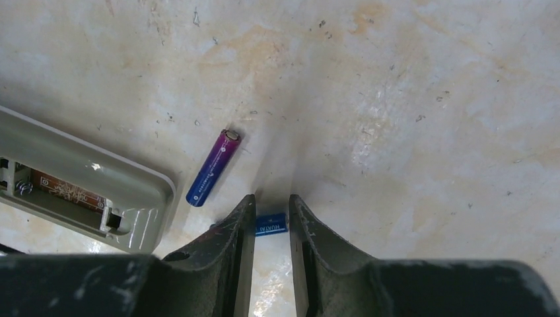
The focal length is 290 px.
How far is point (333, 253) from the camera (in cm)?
7.6
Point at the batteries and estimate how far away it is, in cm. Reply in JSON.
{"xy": [213, 168], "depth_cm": 13.8}
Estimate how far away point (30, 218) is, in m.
0.17
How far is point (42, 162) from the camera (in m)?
0.13
